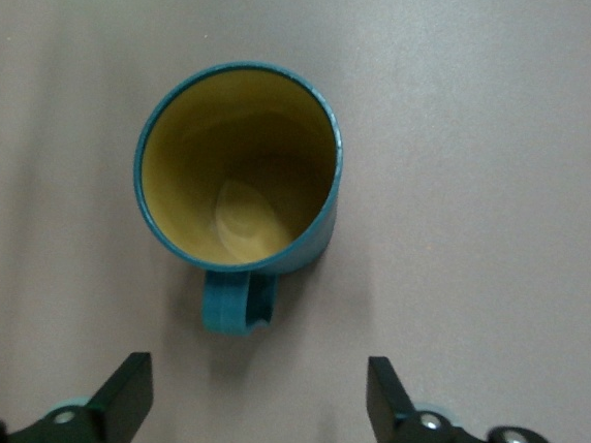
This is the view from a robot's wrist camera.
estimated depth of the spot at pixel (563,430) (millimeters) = 210
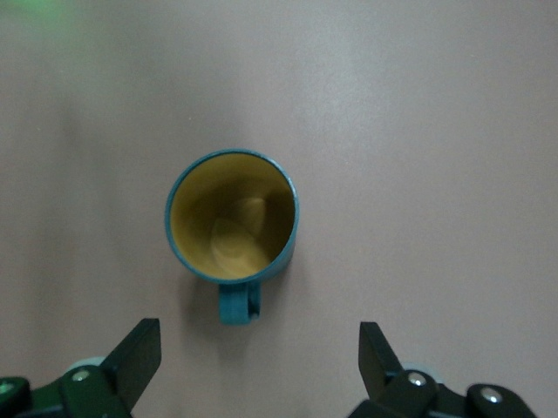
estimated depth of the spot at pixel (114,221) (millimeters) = 305
